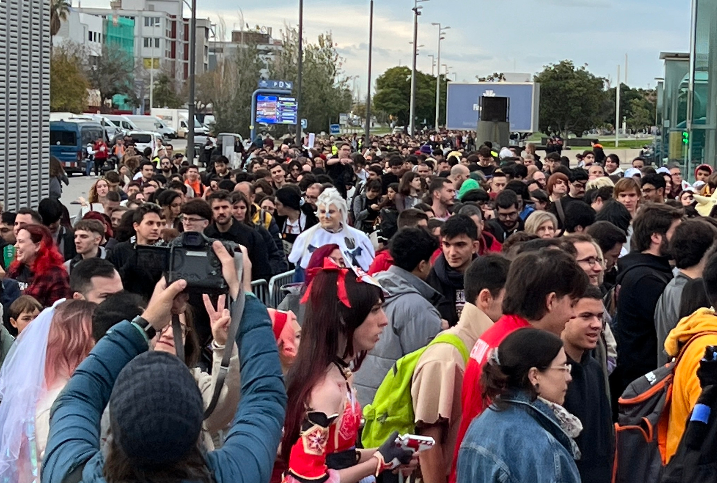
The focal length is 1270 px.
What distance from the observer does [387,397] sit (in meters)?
5.26

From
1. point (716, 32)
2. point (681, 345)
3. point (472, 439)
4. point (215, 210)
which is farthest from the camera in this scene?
point (716, 32)

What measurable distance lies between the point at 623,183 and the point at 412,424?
8.88 m

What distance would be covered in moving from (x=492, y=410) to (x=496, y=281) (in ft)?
5.46

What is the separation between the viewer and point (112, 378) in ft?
11.4

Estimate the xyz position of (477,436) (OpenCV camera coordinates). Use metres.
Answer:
(0.42, 0.69, 4.46)

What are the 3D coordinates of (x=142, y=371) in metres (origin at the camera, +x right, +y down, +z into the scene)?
(-0.51, 0.31, 3.03)

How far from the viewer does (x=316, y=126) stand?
74.9 m

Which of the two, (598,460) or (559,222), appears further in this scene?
(559,222)

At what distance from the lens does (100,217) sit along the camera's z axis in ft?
44.3

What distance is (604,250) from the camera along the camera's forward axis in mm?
9347

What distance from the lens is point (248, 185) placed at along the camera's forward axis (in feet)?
52.6

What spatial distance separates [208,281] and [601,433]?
2159 millimetres

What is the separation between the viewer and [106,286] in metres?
6.90

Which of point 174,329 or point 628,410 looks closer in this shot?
point 174,329

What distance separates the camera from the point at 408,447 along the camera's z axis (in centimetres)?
473

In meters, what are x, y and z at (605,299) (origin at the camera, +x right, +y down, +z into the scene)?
(1.80, 0.42, 9.18)

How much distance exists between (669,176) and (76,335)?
1363 cm

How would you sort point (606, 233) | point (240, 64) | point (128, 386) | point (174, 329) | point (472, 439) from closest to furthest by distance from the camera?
point (128, 386), point (174, 329), point (472, 439), point (606, 233), point (240, 64)

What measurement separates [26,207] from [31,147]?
7.02 feet

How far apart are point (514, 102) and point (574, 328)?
5951 cm

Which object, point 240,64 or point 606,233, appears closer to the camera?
point 606,233

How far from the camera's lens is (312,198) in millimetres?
17002
